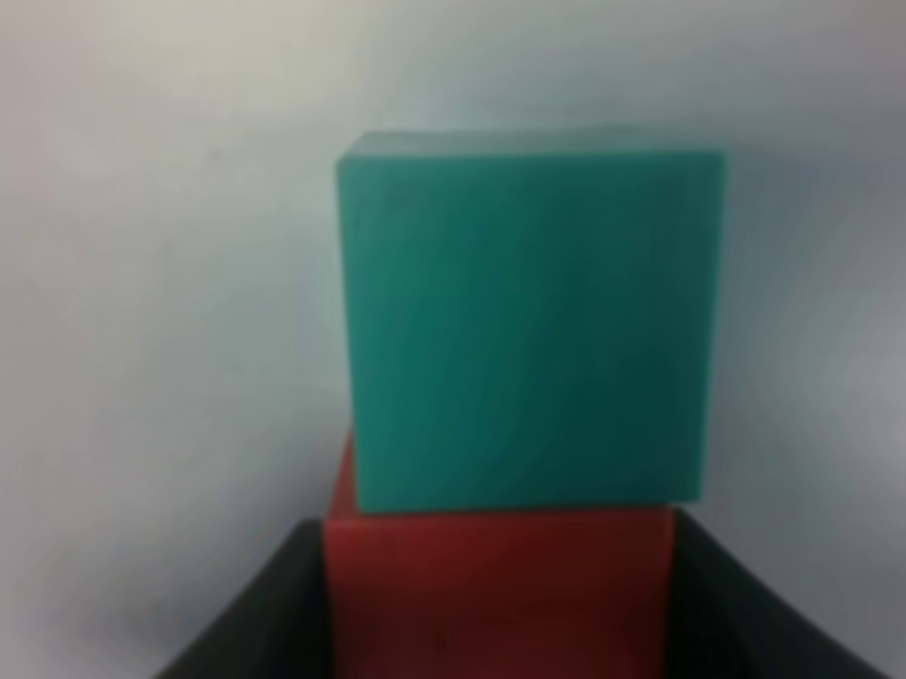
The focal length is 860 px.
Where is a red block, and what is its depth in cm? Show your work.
Position in the image: (496, 587)
Edge pixels: (324, 557), (671, 557)
Apparent size = 671 - 324 = 347 px
True size ≈ 4.2 cm
Depth = focal length × true size / apparent size = 860 × 4.2 / 347 = 10.4 cm
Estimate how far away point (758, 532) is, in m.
0.143
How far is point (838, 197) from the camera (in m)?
0.128
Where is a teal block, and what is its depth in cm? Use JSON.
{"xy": [527, 318], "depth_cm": 9.4}
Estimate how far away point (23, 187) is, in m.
0.118
